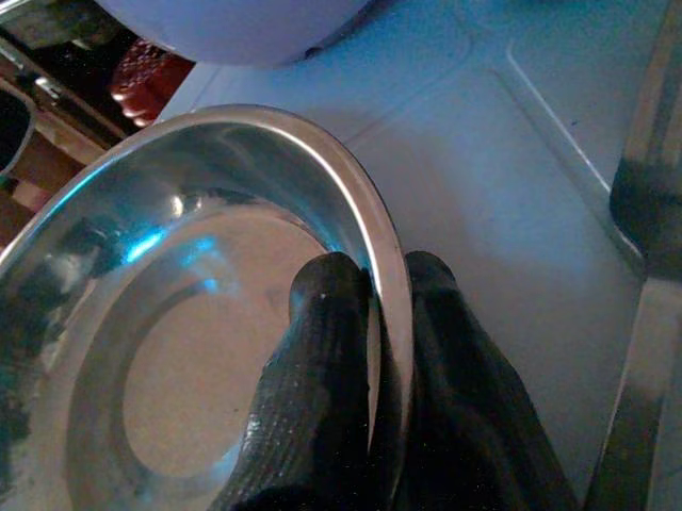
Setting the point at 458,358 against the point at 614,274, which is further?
the point at 614,274

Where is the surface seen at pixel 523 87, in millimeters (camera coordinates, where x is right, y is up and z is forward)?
(52, 46, 124)

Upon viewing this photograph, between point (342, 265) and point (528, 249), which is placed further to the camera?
point (528, 249)

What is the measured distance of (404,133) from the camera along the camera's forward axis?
144 mm

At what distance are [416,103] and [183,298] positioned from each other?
0.105 m

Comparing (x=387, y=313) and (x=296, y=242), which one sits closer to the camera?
(x=387, y=313)

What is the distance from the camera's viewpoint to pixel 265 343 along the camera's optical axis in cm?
12.4

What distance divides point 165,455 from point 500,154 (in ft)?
0.421

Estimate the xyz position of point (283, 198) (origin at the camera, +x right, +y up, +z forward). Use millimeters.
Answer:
(-17, 16, 132)

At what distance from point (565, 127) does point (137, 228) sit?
0.481 ft

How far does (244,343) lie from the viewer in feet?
0.421

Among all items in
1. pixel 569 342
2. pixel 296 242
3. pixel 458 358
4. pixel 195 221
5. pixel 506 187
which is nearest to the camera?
pixel 458 358

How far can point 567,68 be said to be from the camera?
4.61 inches

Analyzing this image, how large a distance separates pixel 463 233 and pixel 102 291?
136 millimetres

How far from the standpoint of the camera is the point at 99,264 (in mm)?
167

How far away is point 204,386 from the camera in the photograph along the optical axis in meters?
0.129

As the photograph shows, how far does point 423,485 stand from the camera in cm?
6.1

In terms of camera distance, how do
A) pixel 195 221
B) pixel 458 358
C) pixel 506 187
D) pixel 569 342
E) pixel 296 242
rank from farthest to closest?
pixel 195 221 → pixel 296 242 → pixel 506 187 → pixel 569 342 → pixel 458 358

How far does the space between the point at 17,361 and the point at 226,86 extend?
161 millimetres

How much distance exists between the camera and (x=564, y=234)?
0.323 ft

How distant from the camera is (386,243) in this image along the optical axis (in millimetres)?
82

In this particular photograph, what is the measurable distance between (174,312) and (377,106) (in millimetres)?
104

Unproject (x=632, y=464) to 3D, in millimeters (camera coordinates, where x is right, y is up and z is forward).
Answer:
(45, -33, 68)
